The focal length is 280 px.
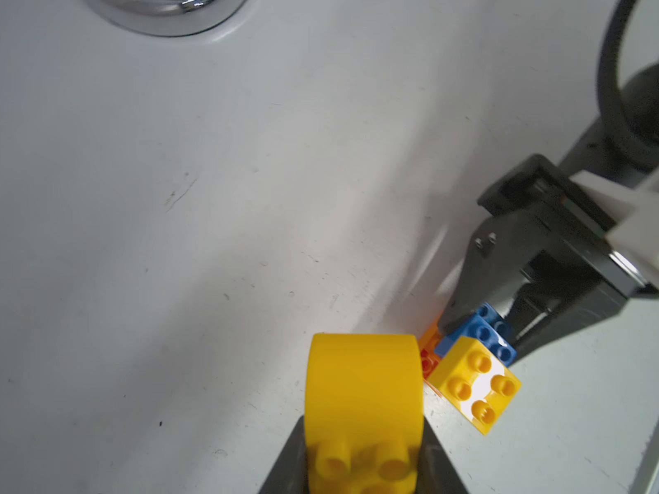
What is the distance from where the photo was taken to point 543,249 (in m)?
0.15

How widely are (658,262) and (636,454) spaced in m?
0.23

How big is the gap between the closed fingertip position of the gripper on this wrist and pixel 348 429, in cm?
2.2

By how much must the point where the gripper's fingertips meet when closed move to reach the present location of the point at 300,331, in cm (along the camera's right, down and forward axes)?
(-2.5, 0.3, 11.0)

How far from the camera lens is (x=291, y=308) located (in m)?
0.20

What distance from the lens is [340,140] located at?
0.744 ft

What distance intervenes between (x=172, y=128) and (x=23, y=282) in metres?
0.14

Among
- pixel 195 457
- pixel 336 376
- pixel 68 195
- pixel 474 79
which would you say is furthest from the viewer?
pixel 474 79

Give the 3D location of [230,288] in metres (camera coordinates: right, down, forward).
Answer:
(-0.071, 0.030, 0.205)

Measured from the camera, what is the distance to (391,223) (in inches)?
8.54

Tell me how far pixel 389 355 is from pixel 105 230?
225mm

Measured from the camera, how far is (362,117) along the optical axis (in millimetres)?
230

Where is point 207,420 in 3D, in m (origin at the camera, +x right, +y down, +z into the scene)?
(-0.084, 0.113, 0.190)

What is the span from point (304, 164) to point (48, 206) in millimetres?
185

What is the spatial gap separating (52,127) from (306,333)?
237mm

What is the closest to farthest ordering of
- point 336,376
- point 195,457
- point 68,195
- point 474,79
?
point 336,376, point 195,457, point 68,195, point 474,79

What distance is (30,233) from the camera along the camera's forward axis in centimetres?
20.8

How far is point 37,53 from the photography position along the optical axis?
232mm

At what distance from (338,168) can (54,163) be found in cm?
20.9

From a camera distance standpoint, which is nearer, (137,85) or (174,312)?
(174,312)

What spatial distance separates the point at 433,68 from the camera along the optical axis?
23.9 centimetres

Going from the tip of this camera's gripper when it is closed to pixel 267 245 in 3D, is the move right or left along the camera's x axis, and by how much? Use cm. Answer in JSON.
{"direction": "left", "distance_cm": 5.1}

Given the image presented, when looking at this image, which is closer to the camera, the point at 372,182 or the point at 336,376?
the point at 336,376

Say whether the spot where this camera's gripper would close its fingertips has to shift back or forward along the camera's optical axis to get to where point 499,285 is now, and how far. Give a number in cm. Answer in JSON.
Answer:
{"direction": "forward", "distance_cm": 5.5}

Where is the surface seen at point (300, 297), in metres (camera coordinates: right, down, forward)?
(-0.021, 0.036, 0.206)

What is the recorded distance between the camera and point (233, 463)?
0.19 meters

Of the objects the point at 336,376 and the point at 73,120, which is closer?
the point at 336,376
